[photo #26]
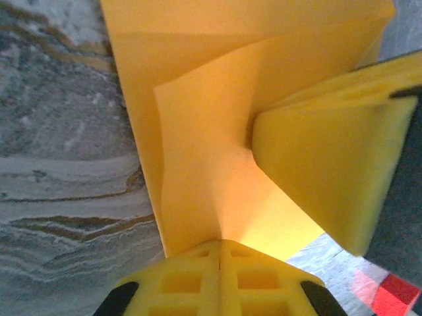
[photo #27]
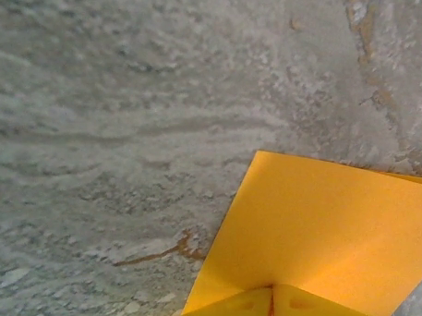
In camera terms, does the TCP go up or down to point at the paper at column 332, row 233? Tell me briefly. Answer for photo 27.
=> Up, in the image.
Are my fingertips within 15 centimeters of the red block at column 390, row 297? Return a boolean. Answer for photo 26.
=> false
